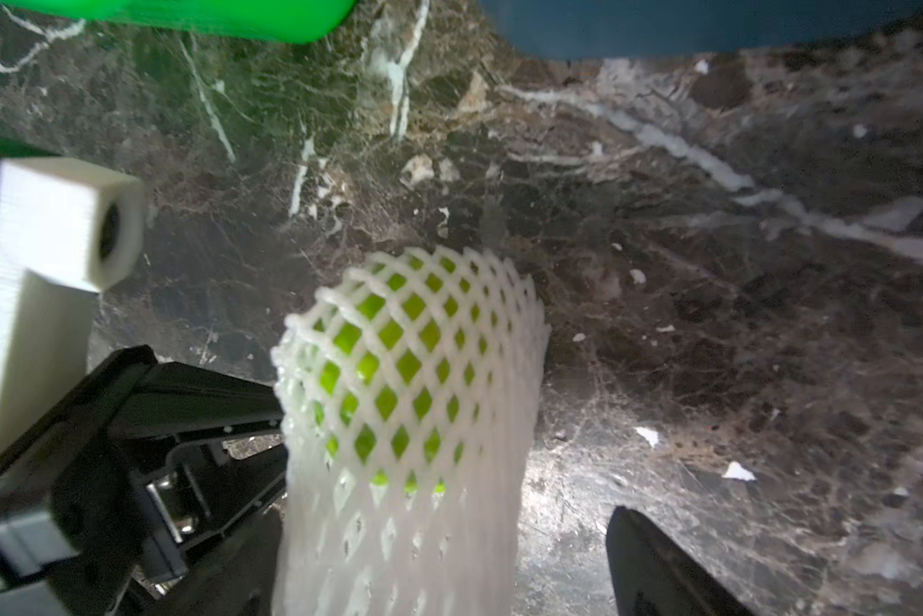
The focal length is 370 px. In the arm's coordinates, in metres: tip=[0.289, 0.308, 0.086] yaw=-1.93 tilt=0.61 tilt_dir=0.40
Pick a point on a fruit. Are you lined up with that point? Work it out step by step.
Fruit: at (390, 376)
Spot straight below the gripper: (513, 444)
Gap right in the picture ≈ -0.012 m
Gap up in the picture ≈ 0.037 m
Picture right, in the arm's axes = (cos(yaw), sin(yaw)) = (cos(-1.93), sin(-1.93)) = (-0.352, -0.936)
Picture up, in the arm's axes = (-sin(yaw), cos(yaw)) = (0.936, -0.352)
Move = gap right × picture right + gap up × picture up = -0.012 × (-0.352, -0.936) + 0.037 × (0.936, -0.352) = (0.039, -0.002) m
Goal = tip + move = (0.289, 0.308) + (0.039, -0.002) = (0.328, 0.306) m
Distance to move = √(0.039² + (-0.002)²) = 0.039 m
Lined up (within 0.02 m)? 0.039 ≥ 0.02, so no
